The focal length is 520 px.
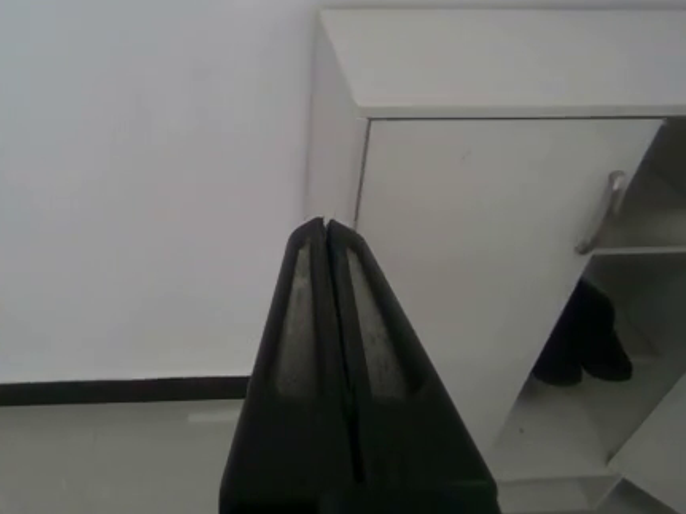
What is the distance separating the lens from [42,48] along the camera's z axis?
57.5 cm

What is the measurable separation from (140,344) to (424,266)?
626 millimetres

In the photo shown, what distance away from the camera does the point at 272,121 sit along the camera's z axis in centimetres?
67.8

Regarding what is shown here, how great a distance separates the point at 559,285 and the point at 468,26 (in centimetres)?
28.2

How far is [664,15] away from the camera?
653 millimetres

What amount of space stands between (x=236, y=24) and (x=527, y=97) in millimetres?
357

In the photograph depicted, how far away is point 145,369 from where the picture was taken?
0.957 meters

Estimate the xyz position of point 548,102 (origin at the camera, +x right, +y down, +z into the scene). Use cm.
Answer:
(15.2, -11.6, 41.2)

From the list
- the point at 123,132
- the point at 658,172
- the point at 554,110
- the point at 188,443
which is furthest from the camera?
the point at 188,443

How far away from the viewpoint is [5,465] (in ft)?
2.934

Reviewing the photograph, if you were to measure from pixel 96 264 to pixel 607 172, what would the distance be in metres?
0.692

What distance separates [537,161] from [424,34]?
0.183 metres

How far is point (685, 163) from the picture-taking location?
0.747 m

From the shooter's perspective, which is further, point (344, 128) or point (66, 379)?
point (66, 379)

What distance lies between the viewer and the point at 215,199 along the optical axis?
74.1 centimetres

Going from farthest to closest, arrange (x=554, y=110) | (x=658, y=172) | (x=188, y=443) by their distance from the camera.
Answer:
(x=188, y=443)
(x=658, y=172)
(x=554, y=110)

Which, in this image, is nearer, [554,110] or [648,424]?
[554,110]

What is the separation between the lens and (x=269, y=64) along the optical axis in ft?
2.072

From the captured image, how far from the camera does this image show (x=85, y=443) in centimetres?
93.8

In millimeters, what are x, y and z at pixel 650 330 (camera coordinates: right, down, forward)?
(442, 107, 810)

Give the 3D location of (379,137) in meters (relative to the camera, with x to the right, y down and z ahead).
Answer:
(0.025, -0.088, 0.392)

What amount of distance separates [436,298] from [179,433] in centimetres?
67.6

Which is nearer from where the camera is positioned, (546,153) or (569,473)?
(546,153)
